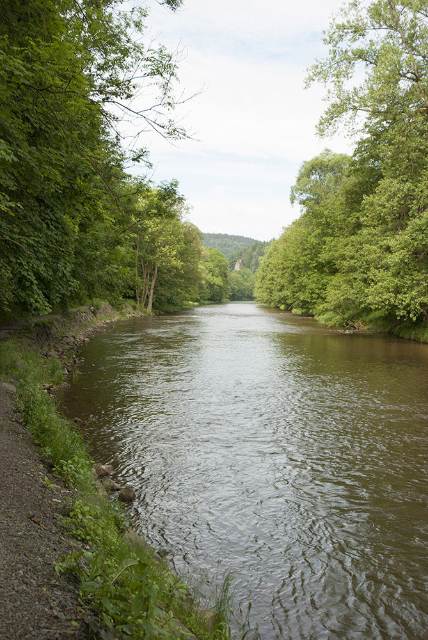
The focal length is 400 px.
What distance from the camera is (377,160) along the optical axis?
28.5 m

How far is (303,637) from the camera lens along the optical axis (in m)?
3.70

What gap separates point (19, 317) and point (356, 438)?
440 inches

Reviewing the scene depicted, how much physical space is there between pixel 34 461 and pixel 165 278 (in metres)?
42.2

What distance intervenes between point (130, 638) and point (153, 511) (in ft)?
10.6

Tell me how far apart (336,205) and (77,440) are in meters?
34.9

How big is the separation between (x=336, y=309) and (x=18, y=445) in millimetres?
30065

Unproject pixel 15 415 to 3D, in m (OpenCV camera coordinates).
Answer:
(-3.29, 1.59, 6.63)

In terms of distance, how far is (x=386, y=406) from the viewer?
35.1ft

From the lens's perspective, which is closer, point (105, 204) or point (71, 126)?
point (71, 126)

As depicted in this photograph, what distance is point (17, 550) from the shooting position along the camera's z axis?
3.11 meters

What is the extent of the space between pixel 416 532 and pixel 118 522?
385 cm

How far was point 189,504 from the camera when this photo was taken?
591 cm

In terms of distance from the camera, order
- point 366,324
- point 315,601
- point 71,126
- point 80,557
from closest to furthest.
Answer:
point 80,557
point 315,601
point 71,126
point 366,324

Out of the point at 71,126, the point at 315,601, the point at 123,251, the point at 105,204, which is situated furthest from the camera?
the point at 123,251

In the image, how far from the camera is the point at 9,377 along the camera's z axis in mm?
9062

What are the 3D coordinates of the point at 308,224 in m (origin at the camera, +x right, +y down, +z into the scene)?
(11.04, -11.15, 46.94)

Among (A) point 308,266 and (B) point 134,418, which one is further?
(A) point 308,266

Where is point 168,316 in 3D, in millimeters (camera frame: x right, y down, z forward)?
(-4828, -374, 42500)

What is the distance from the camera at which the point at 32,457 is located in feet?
16.9

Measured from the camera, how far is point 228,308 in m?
67.9

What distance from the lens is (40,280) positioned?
1133 cm

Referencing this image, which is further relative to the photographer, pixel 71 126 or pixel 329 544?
pixel 71 126
